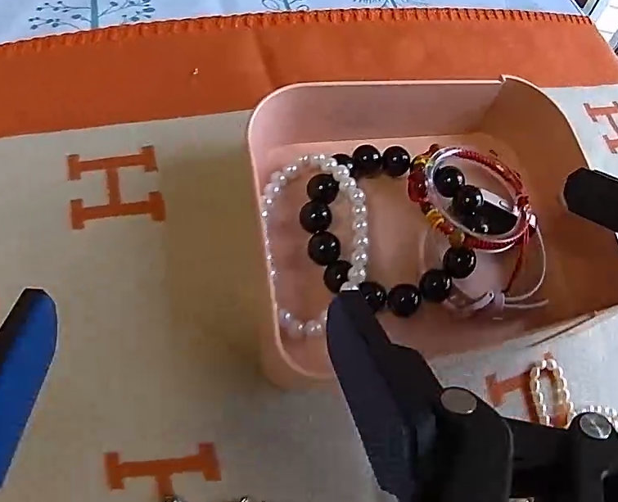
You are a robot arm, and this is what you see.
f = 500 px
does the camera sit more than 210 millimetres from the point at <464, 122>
Yes
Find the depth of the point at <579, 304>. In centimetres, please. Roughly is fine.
~24 centimetres
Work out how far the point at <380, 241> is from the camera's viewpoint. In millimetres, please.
~246 millimetres
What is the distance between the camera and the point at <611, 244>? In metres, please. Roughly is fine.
~0.22 metres
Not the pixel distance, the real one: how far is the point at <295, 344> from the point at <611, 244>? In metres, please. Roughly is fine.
~0.16 metres
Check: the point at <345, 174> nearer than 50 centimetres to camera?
Yes
